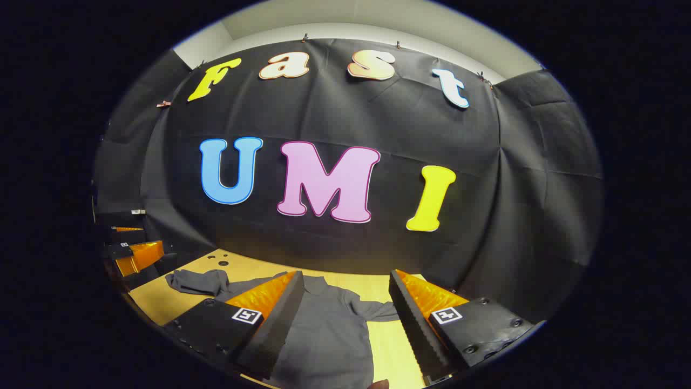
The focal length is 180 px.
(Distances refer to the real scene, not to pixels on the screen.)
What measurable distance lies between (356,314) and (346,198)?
0.47 meters

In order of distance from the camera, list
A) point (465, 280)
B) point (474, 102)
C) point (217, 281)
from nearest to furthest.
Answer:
point (217, 281), point (474, 102), point (465, 280)

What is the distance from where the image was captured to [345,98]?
551mm

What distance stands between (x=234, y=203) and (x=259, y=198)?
0.12 m

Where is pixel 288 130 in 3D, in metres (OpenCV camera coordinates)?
(-0.213, -0.288, 0.571)

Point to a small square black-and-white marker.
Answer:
[246,315]

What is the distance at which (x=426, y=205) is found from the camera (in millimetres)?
652

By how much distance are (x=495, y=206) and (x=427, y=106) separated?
619 millimetres

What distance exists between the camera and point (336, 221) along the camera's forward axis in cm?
66.4

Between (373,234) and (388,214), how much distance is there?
0.375 feet

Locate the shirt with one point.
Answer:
(323, 335)

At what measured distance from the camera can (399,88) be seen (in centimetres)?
54.1

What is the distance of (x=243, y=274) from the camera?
59.0 centimetres

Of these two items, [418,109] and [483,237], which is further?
[483,237]

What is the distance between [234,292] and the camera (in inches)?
17.28

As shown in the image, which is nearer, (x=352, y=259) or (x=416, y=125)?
(x=416, y=125)

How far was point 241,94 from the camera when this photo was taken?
1.677 feet

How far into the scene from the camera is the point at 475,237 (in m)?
0.69

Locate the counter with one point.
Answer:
(151, 299)

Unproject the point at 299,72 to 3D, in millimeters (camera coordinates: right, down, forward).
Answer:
(-193, -592, 510)
